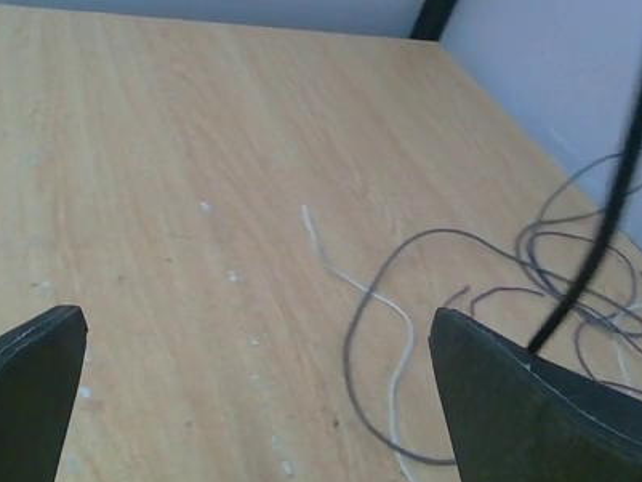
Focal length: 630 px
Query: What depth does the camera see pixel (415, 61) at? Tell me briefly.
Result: Approximately 75.2 cm.
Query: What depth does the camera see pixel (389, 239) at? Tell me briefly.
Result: Approximately 48.7 cm.
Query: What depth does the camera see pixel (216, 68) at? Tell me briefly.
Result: Approximately 60.0 cm.
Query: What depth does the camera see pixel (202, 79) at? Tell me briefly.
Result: Approximately 57.6 cm.
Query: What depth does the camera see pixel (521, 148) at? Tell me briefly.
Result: Approximately 66.8 cm.
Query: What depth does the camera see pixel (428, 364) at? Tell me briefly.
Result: Approximately 40.5 cm.
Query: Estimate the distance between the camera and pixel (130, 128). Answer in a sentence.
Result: The depth is 48.6 cm.
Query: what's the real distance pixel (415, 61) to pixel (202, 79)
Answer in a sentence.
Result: They're about 28.8 cm apart.
